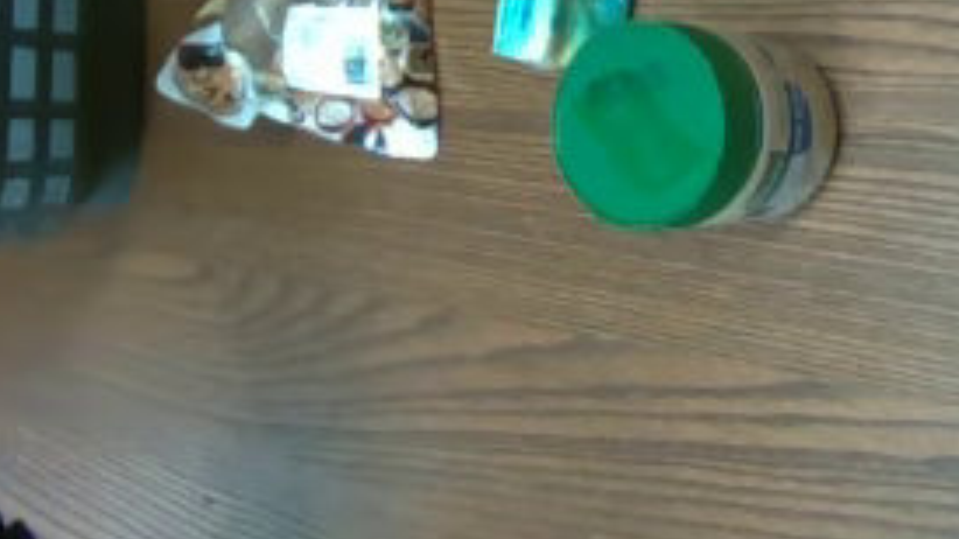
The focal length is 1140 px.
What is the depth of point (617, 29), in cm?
35.9
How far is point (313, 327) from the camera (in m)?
0.565
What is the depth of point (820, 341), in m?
0.409
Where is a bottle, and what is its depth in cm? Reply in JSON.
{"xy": [691, 106], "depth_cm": 34.4}
